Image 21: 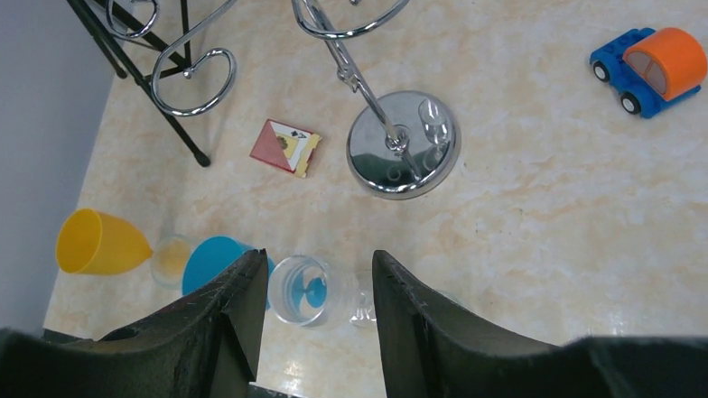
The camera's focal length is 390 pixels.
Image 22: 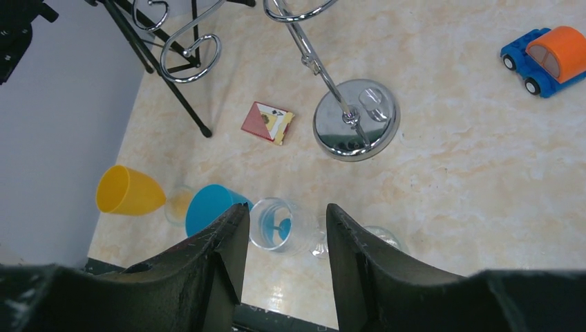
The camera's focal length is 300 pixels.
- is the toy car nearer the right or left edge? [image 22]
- right
